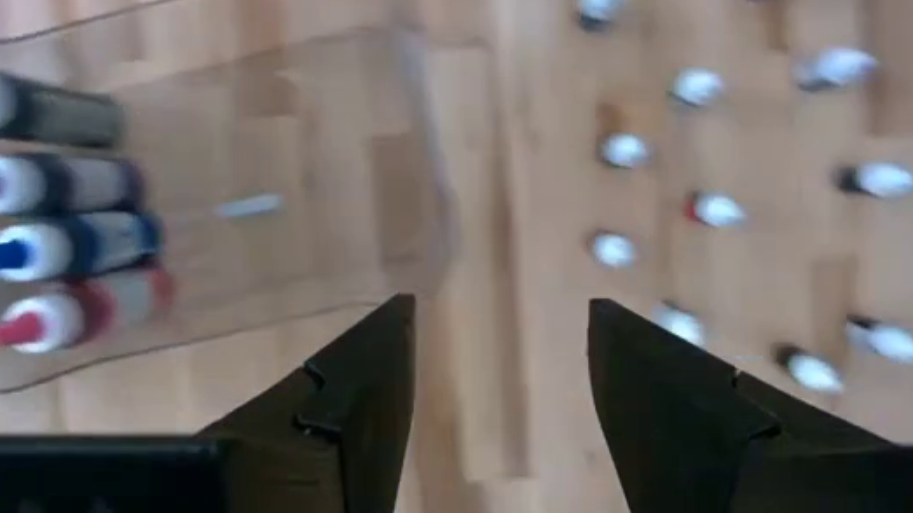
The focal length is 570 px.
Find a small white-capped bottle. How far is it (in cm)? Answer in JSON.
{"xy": [842, 67], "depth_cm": 30.7}
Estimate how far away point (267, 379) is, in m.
0.370
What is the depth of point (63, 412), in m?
0.375
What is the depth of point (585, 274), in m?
0.357
